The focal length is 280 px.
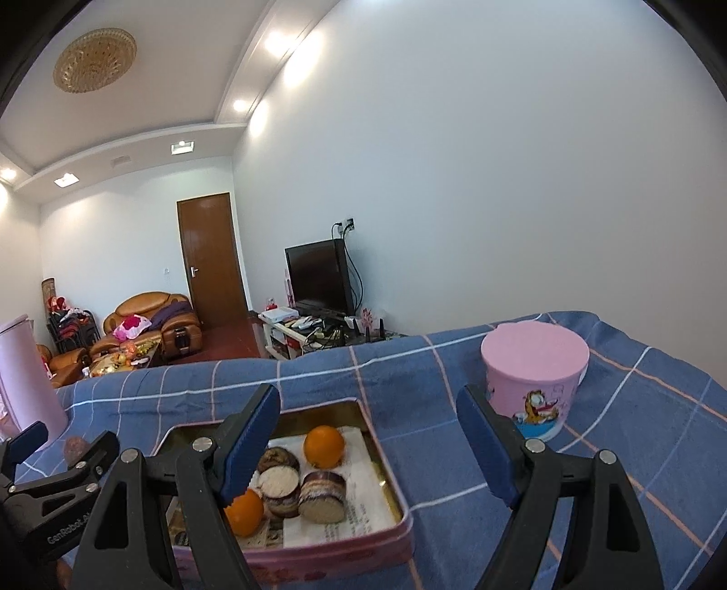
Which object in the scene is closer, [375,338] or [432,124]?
[432,124]

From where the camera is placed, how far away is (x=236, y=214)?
3914 mm

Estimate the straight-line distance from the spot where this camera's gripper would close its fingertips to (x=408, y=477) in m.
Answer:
0.13

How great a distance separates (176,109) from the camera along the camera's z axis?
199.6cm

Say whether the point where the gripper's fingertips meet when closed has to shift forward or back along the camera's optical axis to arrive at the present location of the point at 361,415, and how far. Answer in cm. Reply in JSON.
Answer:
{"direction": "forward", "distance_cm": 11.1}

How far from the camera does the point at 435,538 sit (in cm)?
13.6

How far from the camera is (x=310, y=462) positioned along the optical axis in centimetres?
21.7

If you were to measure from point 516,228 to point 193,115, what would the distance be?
3705 mm

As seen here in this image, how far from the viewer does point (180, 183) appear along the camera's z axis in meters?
3.29

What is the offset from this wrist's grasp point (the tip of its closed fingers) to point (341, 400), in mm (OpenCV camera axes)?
(-25, 46, 122)

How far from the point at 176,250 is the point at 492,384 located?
14.723 ft

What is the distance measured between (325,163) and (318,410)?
5.958 ft

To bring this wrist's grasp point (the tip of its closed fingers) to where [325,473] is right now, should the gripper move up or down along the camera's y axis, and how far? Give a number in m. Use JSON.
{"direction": "down", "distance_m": 0.080}

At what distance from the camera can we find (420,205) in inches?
46.07

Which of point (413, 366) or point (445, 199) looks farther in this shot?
point (445, 199)

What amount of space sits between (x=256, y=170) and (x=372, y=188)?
7.231 ft

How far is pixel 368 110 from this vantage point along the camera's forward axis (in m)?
1.23

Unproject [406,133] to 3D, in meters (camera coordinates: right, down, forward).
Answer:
(0.186, -0.835, 1.096)

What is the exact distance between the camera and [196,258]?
11.946 feet

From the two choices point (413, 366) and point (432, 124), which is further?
point (432, 124)

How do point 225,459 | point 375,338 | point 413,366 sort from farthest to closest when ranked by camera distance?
point 375,338
point 413,366
point 225,459

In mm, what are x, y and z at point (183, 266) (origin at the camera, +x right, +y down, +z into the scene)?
(-2759, -702, 3520)

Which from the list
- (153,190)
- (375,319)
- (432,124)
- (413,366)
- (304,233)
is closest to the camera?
(413,366)

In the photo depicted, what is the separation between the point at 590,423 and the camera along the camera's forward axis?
184 millimetres

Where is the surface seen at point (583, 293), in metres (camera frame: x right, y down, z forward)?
(0.687, -0.060, 0.690)

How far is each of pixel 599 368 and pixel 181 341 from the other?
3.46 m

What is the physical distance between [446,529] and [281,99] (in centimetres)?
297.3
